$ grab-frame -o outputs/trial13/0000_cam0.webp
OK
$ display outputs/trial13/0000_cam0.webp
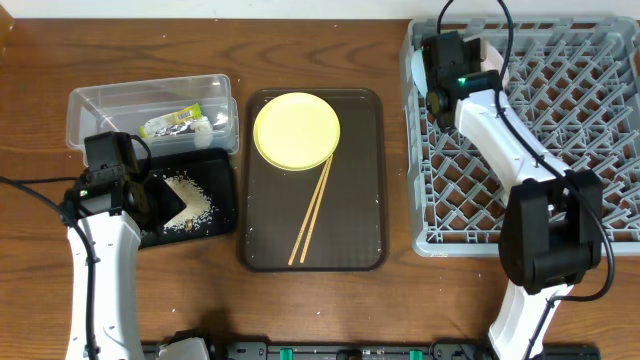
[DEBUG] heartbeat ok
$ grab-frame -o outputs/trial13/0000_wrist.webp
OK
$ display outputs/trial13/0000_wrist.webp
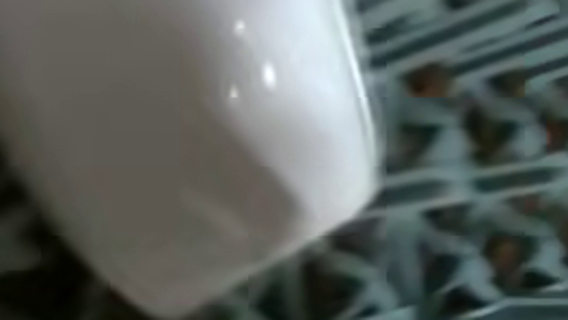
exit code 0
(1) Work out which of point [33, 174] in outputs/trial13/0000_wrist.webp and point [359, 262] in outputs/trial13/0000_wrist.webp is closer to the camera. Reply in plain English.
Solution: Looking at point [33, 174] in outputs/trial13/0000_wrist.webp and point [359, 262] in outputs/trial13/0000_wrist.webp, the camera sits closer to point [33, 174] in outputs/trial13/0000_wrist.webp.
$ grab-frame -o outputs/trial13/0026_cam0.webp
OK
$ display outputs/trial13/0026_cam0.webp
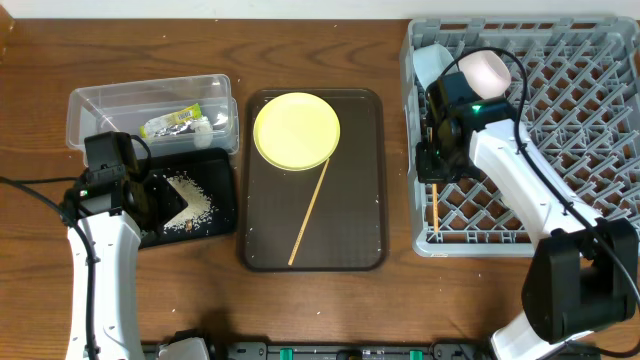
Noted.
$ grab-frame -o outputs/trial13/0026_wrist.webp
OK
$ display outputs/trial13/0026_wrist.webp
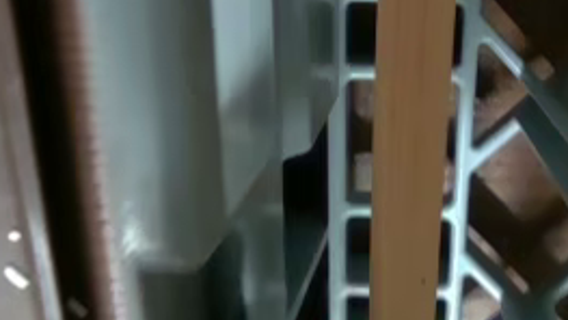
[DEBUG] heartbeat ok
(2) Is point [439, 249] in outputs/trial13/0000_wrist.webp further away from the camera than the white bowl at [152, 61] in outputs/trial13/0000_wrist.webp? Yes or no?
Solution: yes
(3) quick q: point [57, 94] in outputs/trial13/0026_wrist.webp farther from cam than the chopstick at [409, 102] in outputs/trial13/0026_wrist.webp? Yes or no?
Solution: yes
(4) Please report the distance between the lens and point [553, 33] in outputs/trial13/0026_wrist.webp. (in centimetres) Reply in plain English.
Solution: The distance between the camera and point [553, 33] in outputs/trial13/0026_wrist.webp comes out to 15.2 centimeters.
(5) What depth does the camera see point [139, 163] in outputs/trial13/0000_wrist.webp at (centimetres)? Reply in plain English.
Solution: Measured from the camera, point [139, 163] in outputs/trial13/0000_wrist.webp is 12.5 centimeters away.
